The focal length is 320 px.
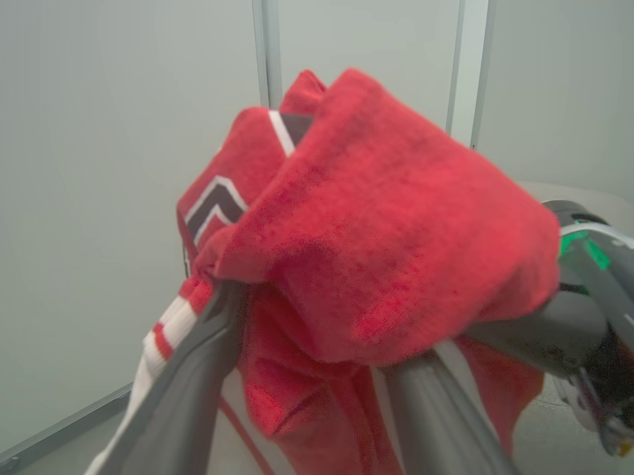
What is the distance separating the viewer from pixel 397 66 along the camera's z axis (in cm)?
116.6

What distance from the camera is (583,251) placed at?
122 millimetres

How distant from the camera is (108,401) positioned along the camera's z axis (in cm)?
67.7

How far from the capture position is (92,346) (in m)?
0.629

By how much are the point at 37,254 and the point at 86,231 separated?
0.085m

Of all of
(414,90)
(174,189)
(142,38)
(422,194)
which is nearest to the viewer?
(422,194)

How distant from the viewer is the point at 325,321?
66mm

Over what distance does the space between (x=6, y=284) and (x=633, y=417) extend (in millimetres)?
743

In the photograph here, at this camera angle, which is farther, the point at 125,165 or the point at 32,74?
the point at 125,165

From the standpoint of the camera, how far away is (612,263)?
110mm

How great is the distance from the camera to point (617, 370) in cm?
9.1

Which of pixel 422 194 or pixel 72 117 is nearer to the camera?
pixel 422 194

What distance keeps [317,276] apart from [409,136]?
0.118ft

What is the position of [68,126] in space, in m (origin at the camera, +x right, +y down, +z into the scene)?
(-0.420, -0.188, 0.527)

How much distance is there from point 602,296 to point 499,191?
67 mm

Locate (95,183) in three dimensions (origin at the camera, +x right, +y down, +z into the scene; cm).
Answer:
(-40.6, -9.9, 57.5)

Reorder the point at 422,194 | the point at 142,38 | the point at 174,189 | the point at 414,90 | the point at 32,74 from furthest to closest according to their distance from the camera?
the point at 414,90 > the point at 174,189 > the point at 142,38 > the point at 32,74 > the point at 422,194

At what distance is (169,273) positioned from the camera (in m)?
0.723

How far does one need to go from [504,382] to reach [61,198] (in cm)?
67.8

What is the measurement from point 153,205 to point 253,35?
17.78 inches

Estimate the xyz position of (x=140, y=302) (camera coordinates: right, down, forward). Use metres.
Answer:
(-0.386, 0.143, 0.686)

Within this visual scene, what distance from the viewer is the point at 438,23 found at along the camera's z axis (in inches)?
51.09

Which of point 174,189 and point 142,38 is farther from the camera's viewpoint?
point 174,189
